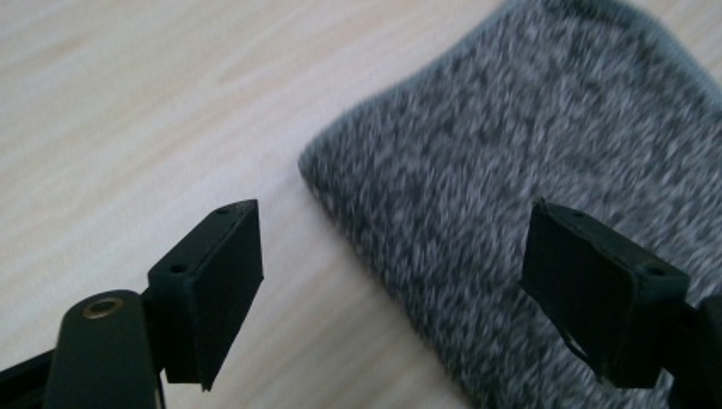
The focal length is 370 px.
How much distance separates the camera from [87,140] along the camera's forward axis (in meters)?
0.15

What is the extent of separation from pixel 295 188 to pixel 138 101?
7.8 cm

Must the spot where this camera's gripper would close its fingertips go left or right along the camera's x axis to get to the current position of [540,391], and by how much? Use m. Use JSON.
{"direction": "right", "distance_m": 0.035}

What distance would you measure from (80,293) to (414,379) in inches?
4.78

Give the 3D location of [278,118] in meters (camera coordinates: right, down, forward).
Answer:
(-0.034, -0.035, 0.152)

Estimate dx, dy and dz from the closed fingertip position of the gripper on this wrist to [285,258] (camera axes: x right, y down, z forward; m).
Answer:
(-0.037, 0.012, 0.022)

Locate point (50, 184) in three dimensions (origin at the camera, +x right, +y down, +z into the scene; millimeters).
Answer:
(-121, -8, 142)

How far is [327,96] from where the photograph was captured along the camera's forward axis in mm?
155

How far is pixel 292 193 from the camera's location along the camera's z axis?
0.467 ft

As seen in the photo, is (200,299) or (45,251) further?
(45,251)

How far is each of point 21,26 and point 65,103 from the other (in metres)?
0.05

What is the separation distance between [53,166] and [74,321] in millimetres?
118

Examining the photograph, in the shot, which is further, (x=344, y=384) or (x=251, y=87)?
(x=251, y=87)

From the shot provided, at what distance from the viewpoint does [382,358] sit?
0.414ft

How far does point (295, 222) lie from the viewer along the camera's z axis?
0.14 meters

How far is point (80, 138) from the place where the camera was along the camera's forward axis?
0.486ft

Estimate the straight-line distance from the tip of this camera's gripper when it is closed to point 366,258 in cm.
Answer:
2.4

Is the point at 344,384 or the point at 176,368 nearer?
the point at 176,368

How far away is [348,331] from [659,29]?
18.8cm

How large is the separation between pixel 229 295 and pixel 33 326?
10.2 cm

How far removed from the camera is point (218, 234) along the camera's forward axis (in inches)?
3.06

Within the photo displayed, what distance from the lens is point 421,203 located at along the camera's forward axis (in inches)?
4.21

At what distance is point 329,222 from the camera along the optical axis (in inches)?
5.49

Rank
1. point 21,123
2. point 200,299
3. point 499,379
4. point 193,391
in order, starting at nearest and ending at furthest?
point 200,299 → point 499,379 → point 193,391 → point 21,123

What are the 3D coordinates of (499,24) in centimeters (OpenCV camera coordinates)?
(6.2, -8.0, 16.4)

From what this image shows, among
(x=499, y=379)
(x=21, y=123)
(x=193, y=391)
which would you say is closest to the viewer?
(x=499, y=379)

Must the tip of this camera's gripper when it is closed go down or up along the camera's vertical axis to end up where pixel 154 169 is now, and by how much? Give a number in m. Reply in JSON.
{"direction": "up", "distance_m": 0.021}
